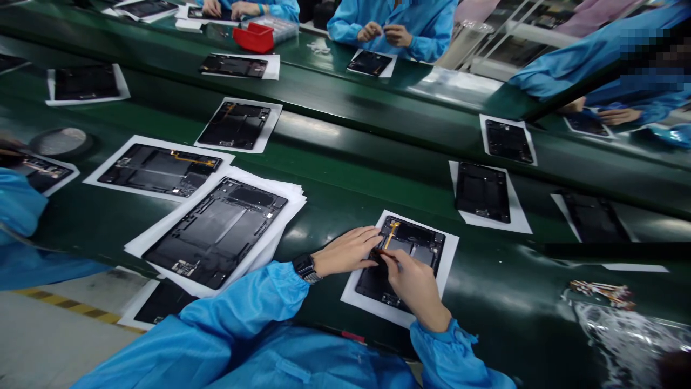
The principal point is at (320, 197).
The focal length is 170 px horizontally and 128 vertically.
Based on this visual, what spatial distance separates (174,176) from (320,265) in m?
0.45

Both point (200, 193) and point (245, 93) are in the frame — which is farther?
point (245, 93)

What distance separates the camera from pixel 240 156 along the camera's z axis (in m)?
0.47

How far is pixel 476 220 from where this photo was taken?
44.9 centimetres

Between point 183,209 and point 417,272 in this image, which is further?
point 183,209

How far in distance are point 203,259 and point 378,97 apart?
851 mm

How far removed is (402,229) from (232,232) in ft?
1.26

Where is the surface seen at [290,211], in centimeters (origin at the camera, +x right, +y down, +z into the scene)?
(-6.3, 3.8, 34.6)

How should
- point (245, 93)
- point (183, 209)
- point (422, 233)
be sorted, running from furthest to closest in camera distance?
point (245, 93) > point (422, 233) > point (183, 209)

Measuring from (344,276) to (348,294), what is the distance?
0.04 metres

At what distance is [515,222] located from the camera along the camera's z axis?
1.526 feet

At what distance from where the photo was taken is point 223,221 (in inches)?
13.12

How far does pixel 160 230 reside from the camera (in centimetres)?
30.8

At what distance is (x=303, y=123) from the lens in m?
0.55

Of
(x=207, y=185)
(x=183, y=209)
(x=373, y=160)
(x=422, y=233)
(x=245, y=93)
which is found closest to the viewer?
(x=183, y=209)

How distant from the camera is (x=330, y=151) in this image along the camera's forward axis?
19.75 inches

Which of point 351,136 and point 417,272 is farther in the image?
point 351,136

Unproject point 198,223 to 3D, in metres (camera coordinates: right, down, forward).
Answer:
(-0.240, 0.067, 0.326)

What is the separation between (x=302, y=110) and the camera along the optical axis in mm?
569

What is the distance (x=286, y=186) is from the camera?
39.4 cm

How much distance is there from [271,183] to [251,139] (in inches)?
9.44

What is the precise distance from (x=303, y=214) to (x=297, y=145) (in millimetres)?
276

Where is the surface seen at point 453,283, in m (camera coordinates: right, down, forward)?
(0.294, 0.253, 0.372)
